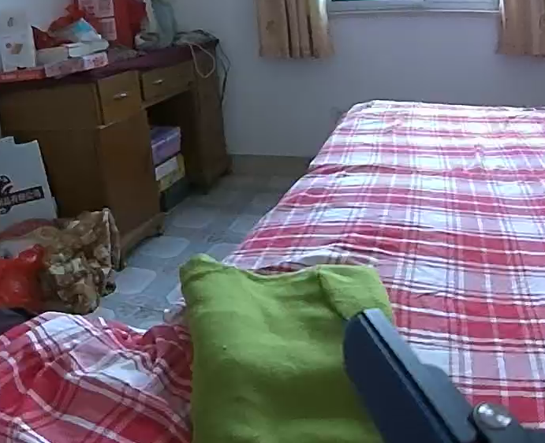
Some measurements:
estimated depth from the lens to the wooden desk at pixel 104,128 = 1.66m
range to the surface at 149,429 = 0.39m
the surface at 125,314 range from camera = 1.53m
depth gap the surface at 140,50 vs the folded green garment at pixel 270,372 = 1.52m
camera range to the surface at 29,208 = 1.76m
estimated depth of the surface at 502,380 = 0.44m
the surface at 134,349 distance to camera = 0.48m
